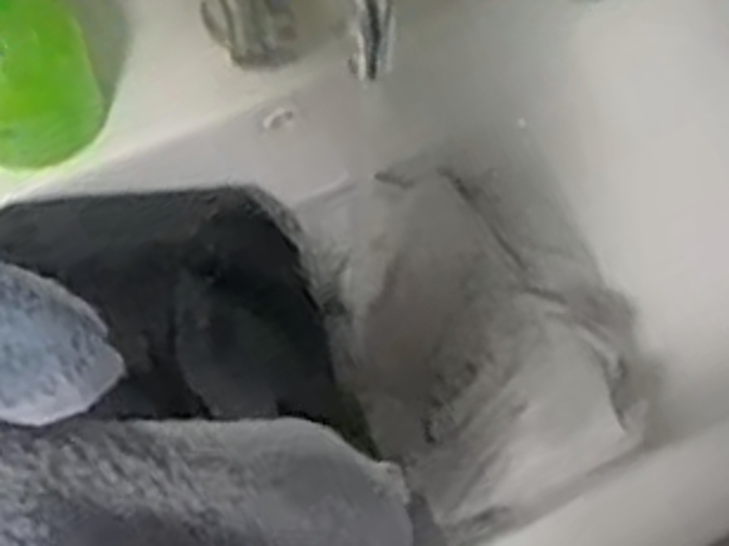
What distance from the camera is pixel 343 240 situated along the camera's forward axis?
90.3cm

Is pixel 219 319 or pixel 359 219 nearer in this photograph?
pixel 219 319

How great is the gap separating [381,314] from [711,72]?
0.854 feet

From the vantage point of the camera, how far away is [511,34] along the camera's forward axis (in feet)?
2.98

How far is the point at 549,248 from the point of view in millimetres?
922

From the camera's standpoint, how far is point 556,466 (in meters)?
0.77

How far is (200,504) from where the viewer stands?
0.35 meters

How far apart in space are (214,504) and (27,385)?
9.9 centimetres

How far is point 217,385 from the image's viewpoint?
0.77 meters

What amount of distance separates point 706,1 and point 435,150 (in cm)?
19.9

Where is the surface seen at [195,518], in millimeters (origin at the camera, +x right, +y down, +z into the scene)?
(-42, 62, 351)

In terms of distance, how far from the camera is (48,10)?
2.515ft

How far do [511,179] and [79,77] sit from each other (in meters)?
0.29

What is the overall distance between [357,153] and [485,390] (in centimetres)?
20.4

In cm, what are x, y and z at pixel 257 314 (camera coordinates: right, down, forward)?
(-6.3, 2.5, 82.1)

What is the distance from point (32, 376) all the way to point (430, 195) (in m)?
0.65

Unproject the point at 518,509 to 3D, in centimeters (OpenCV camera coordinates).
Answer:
(8.7, 13.2, 77.1)

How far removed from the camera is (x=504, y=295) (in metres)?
0.88

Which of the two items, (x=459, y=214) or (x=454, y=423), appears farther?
(x=459, y=214)

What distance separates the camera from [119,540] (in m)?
0.32

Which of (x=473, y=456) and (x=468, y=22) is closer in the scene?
(x=473, y=456)
